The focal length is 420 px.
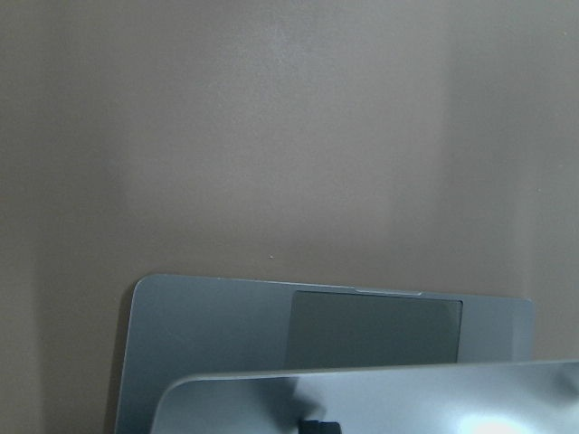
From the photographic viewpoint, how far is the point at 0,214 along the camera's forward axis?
0.181m

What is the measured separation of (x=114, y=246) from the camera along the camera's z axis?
202 millimetres

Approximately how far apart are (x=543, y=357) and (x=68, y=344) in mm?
361

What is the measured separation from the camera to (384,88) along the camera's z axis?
0.274 metres

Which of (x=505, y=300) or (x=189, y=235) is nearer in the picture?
(x=189, y=235)

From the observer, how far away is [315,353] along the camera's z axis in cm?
24.5

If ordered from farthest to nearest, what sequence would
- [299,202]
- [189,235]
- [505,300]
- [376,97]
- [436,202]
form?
[505,300], [436,202], [376,97], [299,202], [189,235]

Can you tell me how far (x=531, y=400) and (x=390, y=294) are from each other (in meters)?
0.098

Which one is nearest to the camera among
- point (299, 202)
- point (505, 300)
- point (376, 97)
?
point (299, 202)

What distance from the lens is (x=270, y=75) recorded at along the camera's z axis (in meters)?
0.237

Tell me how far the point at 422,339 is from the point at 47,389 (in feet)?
0.717

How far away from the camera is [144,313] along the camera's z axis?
203 millimetres

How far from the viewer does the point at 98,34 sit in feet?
0.647

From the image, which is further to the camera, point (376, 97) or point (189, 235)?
point (376, 97)

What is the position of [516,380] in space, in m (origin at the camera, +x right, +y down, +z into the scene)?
(0.127, 0.090, 0.235)

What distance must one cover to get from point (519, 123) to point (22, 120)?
1.113ft

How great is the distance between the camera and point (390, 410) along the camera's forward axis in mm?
195

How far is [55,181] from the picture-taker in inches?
7.49

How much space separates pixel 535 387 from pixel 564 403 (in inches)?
1.11

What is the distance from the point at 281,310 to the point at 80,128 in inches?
5.40

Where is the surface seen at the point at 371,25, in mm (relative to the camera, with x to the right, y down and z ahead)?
(52, -124, 269)

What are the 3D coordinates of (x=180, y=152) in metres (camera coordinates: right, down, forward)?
(-0.056, -0.034, 0.215)

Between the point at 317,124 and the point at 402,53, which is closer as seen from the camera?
the point at 317,124
